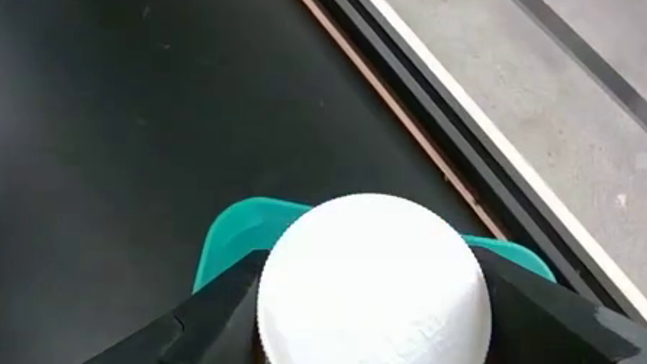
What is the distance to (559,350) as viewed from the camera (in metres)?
0.068

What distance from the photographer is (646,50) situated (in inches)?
60.86

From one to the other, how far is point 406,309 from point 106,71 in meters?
0.254

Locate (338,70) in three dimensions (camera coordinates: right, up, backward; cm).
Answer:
(1.0, 7.0, -29.7)

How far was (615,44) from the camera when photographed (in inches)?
60.94

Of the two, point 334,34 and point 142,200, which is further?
point 334,34

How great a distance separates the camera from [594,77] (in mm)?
1471

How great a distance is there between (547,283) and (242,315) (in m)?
0.054

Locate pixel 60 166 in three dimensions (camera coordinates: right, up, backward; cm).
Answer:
(-14.0, 0.8, -25.3)

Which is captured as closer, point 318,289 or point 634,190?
point 318,289

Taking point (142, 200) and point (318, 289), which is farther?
point (142, 200)

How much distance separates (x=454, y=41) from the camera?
1.504 meters

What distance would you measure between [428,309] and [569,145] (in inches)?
56.49

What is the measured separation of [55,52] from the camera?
284 millimetres

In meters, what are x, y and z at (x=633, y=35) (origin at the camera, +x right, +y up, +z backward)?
(1.047, 0.494, -1.573)

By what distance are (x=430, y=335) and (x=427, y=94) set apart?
0.217 metres

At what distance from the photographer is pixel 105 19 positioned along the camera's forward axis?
299 mm

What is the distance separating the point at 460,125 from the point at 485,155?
0.024 m

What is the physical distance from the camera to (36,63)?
28.0 cm

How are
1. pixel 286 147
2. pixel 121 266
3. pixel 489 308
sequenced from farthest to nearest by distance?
1. pixel 286 147
2. pixel 121 266
3. pixel 489 308

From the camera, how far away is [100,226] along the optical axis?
0.790ft

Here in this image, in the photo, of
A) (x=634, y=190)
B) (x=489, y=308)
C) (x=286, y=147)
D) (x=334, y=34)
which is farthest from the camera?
(x=634, y=190)

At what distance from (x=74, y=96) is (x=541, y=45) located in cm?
156.4
